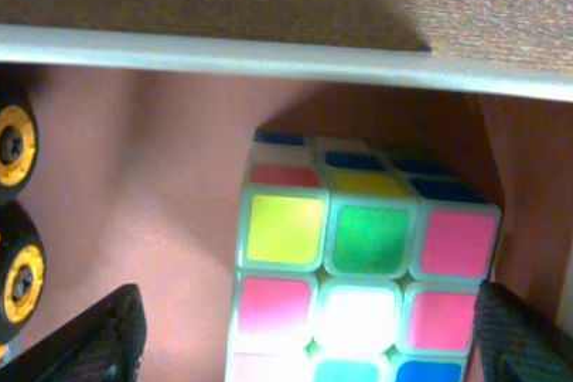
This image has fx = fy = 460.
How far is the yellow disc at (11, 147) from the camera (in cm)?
11.5
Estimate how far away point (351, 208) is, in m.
0.10
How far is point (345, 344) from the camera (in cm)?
10.2
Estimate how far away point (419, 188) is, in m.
0.10
